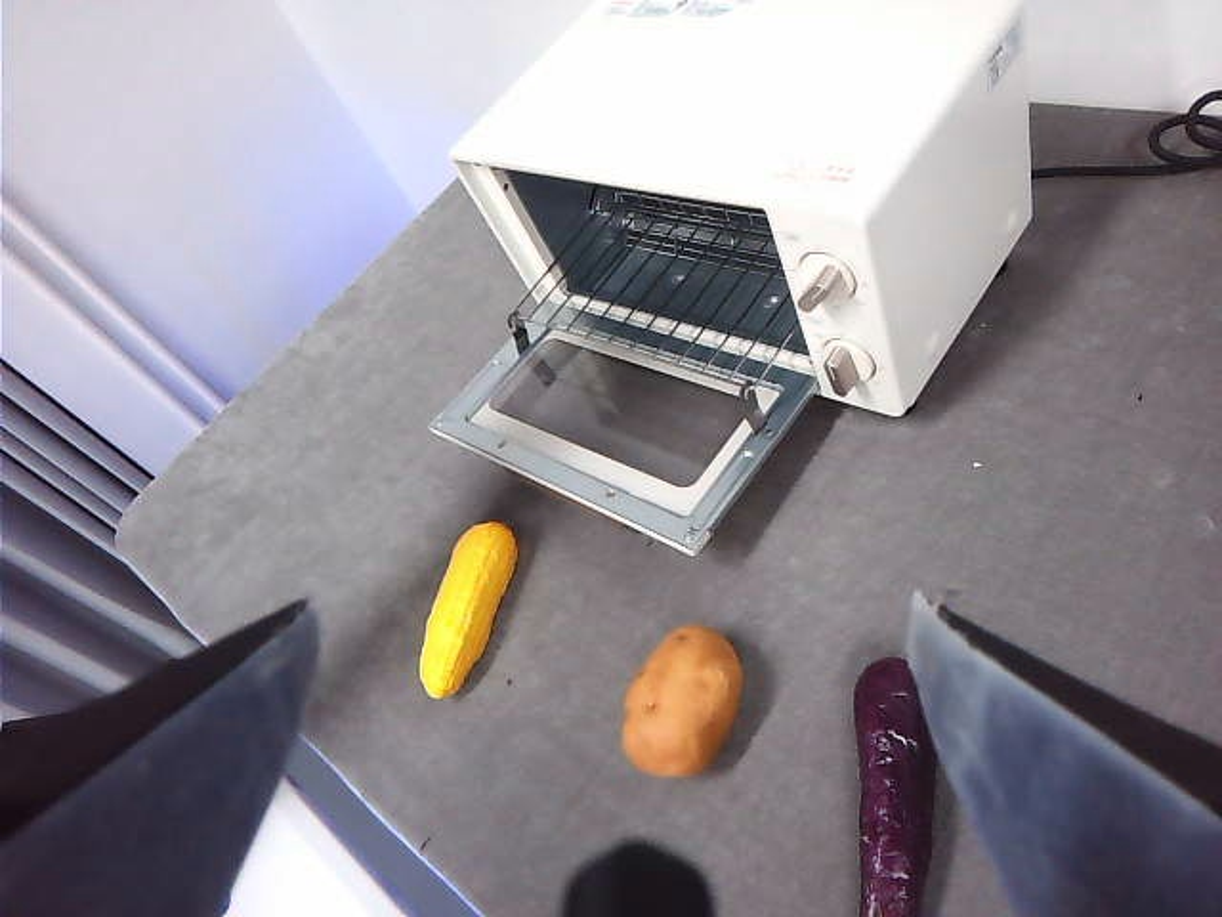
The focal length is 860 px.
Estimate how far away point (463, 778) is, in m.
0.577
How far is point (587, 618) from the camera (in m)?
0.615
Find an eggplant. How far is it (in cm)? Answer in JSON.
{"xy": [894, 782], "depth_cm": 44.3}
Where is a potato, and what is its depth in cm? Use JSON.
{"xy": [682, 700], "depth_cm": 49.4}
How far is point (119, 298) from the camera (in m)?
1.400
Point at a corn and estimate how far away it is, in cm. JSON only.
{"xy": [468, 610], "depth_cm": 61.5}
